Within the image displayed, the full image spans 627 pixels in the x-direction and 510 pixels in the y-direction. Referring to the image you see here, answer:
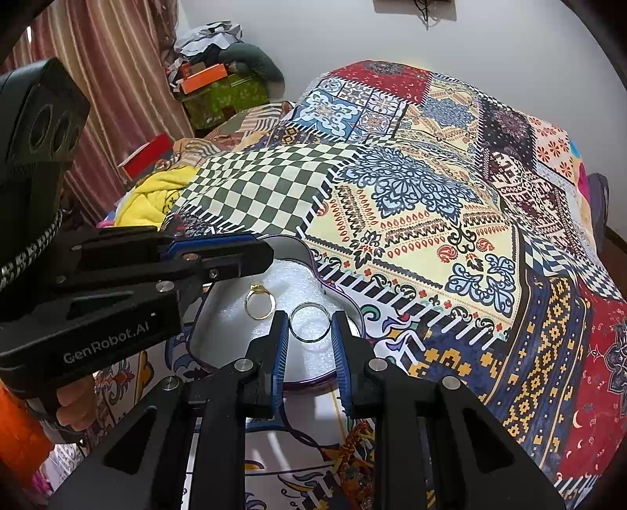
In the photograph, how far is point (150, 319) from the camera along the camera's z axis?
0.061 meters

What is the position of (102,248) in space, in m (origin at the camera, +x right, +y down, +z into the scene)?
(-0.098, -0.005, 0.087)

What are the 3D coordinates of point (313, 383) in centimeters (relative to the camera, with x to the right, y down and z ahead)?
(0.4, 6.1, 10.9)

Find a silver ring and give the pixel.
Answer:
(310, 322)

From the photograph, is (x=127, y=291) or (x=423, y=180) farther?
(x=423, y=180)

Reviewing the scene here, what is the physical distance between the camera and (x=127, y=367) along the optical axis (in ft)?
0.477

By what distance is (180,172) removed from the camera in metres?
0.429

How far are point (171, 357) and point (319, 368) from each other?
11.1cm

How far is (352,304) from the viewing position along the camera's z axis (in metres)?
0.134

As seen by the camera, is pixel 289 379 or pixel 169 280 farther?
pixel 289 379

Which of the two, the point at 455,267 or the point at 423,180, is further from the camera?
the point at 423,180

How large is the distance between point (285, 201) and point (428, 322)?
0.153 meters

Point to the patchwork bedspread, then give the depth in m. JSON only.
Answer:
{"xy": [431, 204], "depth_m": 0.164}

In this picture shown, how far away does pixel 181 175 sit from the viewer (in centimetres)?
42.5

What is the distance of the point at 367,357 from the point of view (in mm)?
83

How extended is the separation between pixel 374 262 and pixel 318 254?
0.144ft

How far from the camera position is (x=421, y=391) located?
0.063 m

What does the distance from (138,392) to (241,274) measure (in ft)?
0.434

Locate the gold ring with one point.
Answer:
(258,304)

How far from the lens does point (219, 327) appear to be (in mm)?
134
